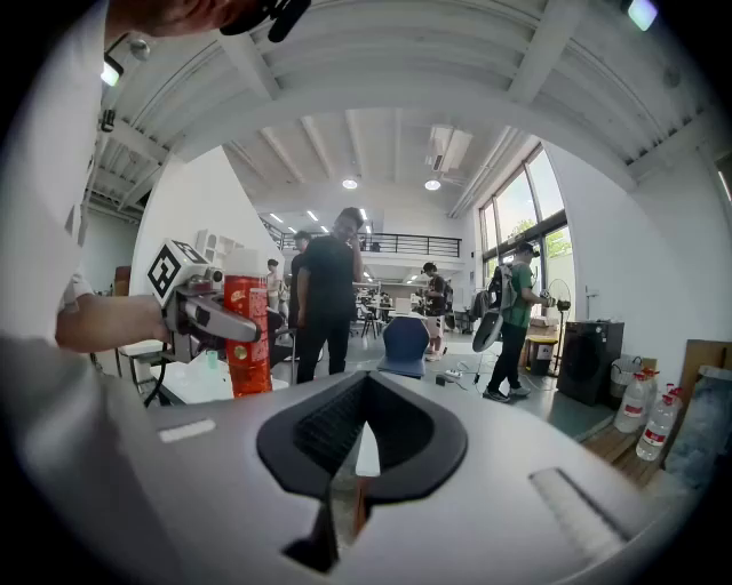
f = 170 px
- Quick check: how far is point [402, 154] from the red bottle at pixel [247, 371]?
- 6.53 m.
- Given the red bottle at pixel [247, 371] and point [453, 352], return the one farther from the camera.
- Point [453, 352].
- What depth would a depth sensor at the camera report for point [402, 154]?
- 4.77 m.
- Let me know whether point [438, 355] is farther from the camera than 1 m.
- Yes.
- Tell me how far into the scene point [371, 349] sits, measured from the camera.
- 3.28 m.
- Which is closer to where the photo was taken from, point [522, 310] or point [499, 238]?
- Point [522, 310].
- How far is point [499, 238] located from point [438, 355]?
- 3.90 m.
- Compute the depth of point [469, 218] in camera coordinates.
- 5.46 m.
